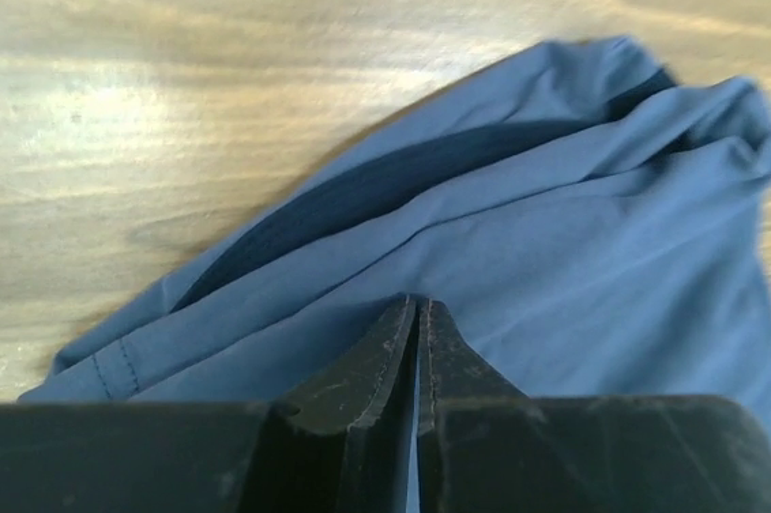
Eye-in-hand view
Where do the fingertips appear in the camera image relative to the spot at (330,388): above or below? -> above
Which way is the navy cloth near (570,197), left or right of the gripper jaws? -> right
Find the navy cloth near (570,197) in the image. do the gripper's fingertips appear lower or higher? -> lower
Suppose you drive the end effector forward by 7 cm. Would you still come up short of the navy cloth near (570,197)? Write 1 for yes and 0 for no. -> 0
